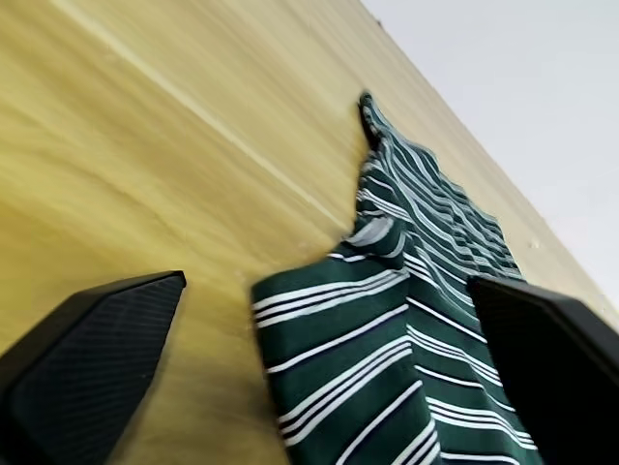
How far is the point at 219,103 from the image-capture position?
15.7 cm

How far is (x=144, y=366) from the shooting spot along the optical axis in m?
0.07

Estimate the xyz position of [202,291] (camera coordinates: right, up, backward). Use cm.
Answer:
(-4.0, -1.4, -10.5)

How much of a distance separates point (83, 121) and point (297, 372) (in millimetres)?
119

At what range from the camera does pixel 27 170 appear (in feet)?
0.28

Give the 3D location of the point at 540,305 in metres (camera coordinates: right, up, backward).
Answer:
(0.048, -0.011, -0.062)

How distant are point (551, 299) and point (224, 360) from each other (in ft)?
0.30

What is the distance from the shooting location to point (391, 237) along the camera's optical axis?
0.18 metres

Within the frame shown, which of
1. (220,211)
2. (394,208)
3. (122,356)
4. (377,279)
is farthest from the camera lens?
(394,208)

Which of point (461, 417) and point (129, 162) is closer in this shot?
point (129, 162)

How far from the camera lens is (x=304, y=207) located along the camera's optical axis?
0.549 feet

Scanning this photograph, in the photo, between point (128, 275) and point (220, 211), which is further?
point (220, 211)

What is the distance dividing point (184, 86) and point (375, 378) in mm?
167

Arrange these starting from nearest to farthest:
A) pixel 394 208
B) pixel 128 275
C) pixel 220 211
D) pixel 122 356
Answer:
pixel 122 356 → pixel 128 275 → pixel 220 211 → pixel 394 208

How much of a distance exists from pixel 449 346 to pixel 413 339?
0.110 ft

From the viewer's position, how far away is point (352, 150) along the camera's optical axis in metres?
0.25

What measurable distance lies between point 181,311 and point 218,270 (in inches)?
0.82

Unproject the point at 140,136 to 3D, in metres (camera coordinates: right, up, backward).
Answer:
(-0.068, 0.046, -0.116)

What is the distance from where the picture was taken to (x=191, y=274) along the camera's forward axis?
10.5 centimetres

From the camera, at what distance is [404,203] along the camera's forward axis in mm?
241

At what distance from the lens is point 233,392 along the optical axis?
0.321 ft

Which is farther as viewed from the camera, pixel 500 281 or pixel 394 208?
pixel 394 208

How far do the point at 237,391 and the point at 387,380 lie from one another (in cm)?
7.1
